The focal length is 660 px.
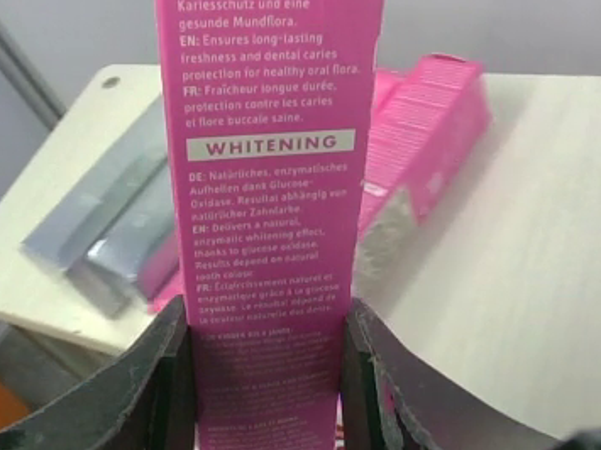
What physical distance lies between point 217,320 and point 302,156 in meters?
0.04

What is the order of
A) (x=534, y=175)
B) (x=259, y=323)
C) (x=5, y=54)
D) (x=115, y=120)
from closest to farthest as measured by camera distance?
(x=259, y=323)
(x=534, y=175)
(x=115, y=120)
(x=5, y=54)

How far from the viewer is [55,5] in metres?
0.68

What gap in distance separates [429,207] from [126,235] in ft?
0.45

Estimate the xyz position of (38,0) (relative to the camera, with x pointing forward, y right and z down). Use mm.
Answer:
(692, -281, -240)

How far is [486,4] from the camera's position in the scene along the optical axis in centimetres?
42.4

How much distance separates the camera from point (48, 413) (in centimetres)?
8.3

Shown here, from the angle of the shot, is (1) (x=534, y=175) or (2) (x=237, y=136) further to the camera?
(1) (x=534, y=175)

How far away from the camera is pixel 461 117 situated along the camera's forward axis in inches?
12.05

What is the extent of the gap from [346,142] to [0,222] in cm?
35.4

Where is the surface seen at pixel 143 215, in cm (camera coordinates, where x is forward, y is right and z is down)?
(29.8, -7.2, -0.4)

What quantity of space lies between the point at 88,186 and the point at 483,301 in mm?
192

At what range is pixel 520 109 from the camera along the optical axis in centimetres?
33.1

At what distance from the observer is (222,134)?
98 mm

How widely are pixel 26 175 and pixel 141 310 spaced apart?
16.1 centimetres

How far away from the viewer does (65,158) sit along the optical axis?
0.42 m

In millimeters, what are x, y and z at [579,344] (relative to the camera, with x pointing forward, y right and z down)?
(252, 105, 45)

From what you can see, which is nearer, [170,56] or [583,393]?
[170,56]

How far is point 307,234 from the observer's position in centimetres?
11.3

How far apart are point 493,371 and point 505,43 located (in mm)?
264

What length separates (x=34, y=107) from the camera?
86.2 cm

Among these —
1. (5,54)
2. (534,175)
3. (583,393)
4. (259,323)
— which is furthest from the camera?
(5,54)

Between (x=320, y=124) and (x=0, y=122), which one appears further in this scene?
(x=0, y=122)
